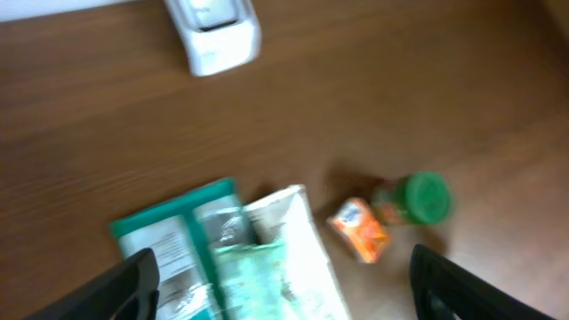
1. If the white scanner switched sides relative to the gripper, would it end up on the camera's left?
No.
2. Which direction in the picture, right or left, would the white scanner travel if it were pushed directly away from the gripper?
Left.
